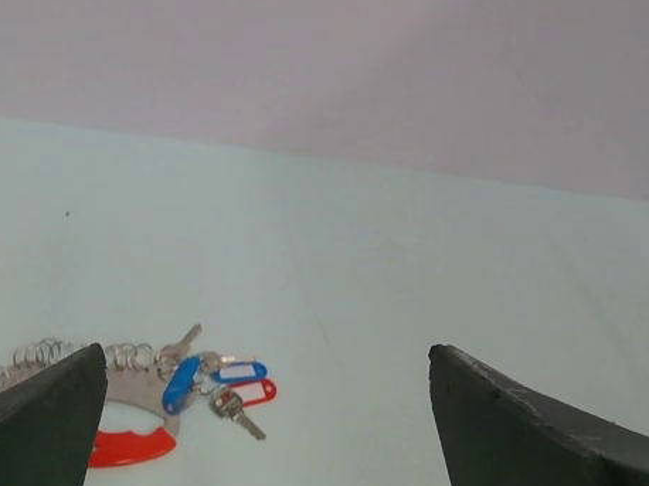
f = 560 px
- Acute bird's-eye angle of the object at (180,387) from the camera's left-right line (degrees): 77
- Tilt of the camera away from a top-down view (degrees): 53
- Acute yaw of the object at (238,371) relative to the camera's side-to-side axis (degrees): 18
